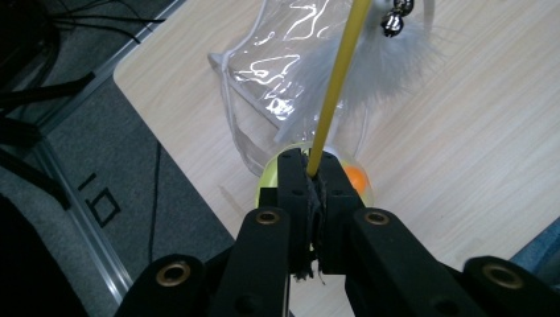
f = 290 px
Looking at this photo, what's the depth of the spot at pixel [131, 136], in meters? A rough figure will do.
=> 1.16 m from the camera.
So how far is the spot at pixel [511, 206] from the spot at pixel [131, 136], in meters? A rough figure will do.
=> Looks like 1.21 m.
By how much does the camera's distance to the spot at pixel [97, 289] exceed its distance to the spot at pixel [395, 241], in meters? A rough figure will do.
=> Depth difference is 1.01 m.
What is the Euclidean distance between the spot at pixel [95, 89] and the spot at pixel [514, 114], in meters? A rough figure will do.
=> approx 1.41 m
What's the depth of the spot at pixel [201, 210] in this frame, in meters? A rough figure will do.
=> 1.06 m or so.
